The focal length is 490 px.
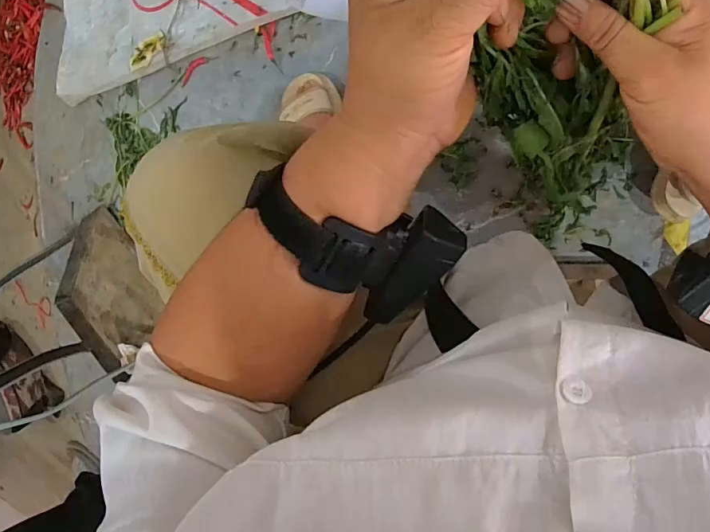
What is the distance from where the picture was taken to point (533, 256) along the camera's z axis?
369 mm

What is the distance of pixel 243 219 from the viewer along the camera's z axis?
9.88 inches

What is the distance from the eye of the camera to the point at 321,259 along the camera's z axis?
23.3 cm

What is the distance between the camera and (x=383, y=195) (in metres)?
0.222

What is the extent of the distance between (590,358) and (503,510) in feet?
0.251

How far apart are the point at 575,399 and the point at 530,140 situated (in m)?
0.136

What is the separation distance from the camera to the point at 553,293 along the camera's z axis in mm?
320

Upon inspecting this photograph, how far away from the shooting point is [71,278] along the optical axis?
974 millimetres

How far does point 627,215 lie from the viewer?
2.159 feet

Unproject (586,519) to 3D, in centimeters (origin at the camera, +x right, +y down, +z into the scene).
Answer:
(7.8, 9.4, 14.5)

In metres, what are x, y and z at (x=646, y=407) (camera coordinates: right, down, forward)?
(0.108, 0.057, 0.157)

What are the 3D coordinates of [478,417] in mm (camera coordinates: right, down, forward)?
(46, 60, 181)

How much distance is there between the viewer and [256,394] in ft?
0.914

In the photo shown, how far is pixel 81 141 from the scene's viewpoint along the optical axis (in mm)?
921
